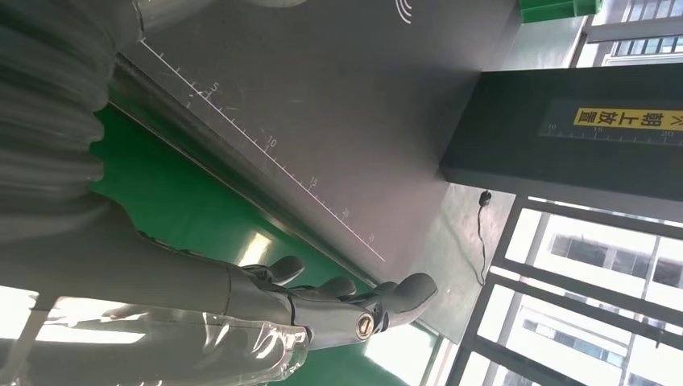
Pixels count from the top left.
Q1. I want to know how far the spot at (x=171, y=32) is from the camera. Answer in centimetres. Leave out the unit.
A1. 17.4

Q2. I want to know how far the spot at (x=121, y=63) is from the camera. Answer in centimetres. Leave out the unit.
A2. 16.4

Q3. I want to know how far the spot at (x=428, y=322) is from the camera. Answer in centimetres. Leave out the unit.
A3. 54.2

